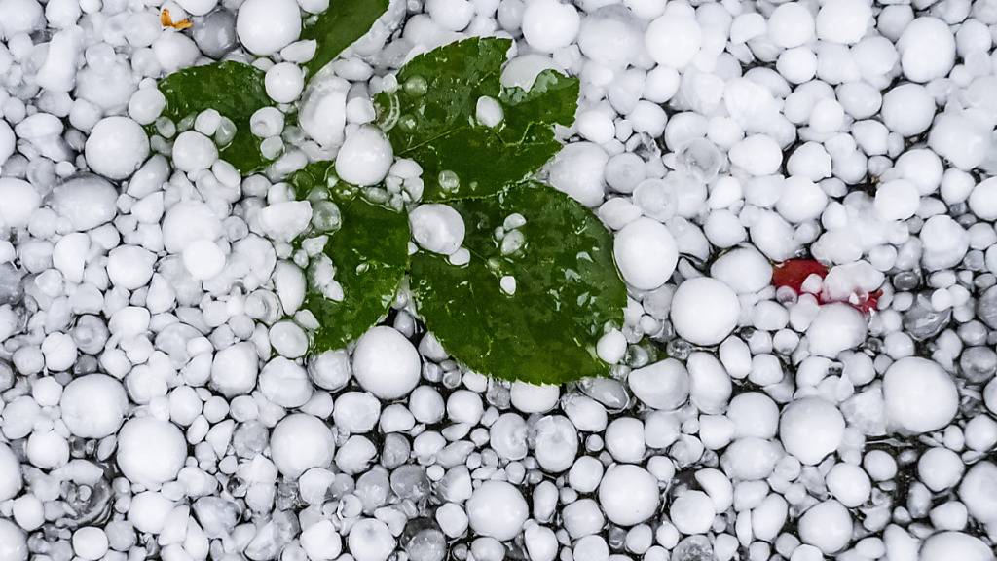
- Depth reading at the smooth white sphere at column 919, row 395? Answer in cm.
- 27.7 centimetres
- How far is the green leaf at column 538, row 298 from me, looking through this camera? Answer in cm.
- 27.7 centimetres
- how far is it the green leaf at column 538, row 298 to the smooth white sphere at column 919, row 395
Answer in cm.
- 7.2 centimetres
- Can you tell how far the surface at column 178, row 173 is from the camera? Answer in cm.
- 28.8 centimetres
